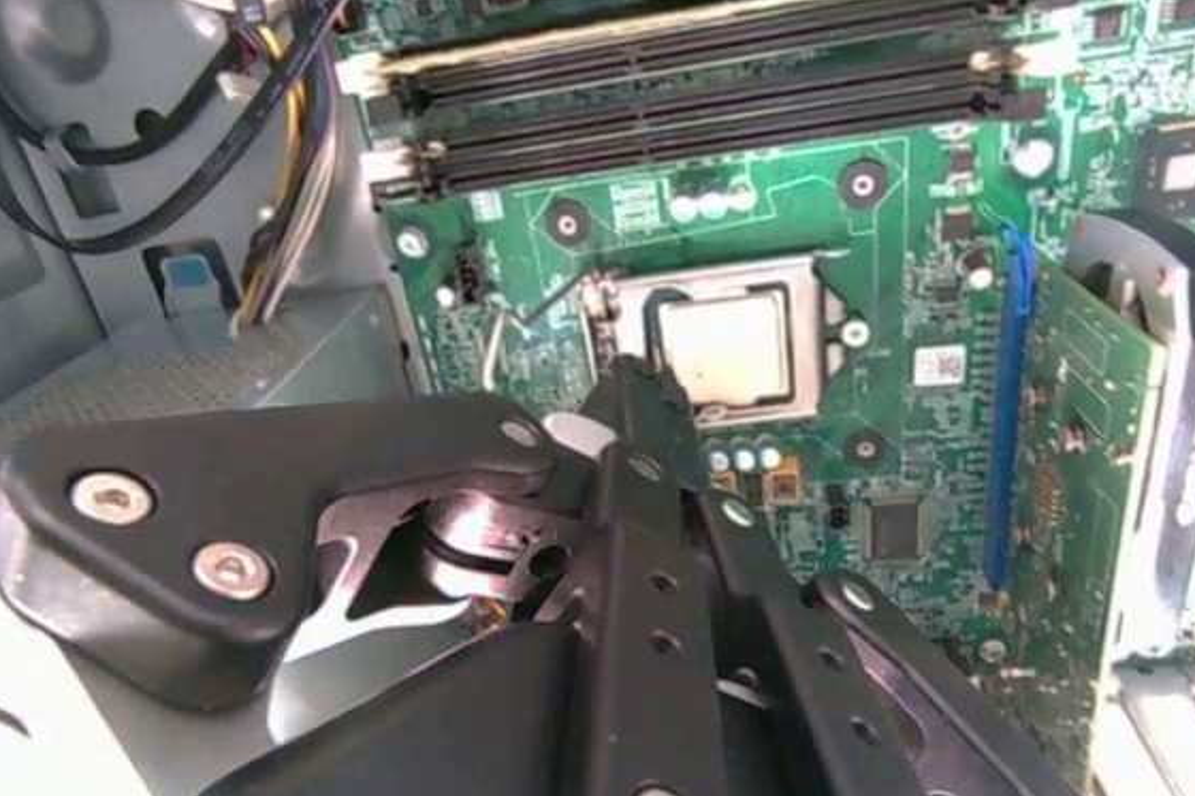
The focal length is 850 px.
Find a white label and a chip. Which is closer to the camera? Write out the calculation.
White label: pixel (942, 365), depth ≈ 23.0 cm
Chip: pixel (1187, 156), depth ≈ 19.5 cm
Compare the depths: 19.5 < 23.0
Closer: chip
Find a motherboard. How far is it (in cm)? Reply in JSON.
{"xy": [809, 188], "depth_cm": 21.2}
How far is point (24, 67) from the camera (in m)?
0.235
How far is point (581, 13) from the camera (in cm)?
19.6
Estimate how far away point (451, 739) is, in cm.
7.1
